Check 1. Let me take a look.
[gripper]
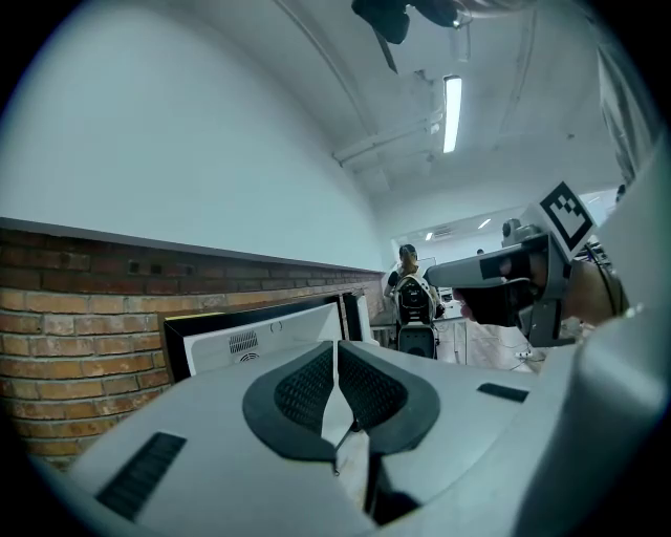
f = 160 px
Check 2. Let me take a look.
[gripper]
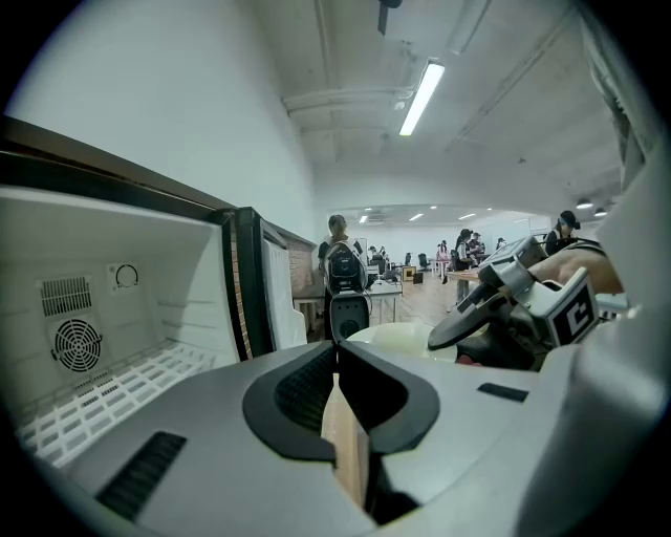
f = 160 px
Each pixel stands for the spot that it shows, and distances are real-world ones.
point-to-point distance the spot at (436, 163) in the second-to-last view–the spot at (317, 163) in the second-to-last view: 9.2 ft
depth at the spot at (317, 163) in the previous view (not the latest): 3.9 ft
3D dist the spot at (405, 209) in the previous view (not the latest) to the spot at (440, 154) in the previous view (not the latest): 4.0 ft
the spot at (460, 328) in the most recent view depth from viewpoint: 0.5 ft
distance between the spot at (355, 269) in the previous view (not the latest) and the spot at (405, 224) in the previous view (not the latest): 6.3 ft
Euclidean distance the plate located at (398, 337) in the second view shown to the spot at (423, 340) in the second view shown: 0.1 ft
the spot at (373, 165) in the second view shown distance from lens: 8.9 ft
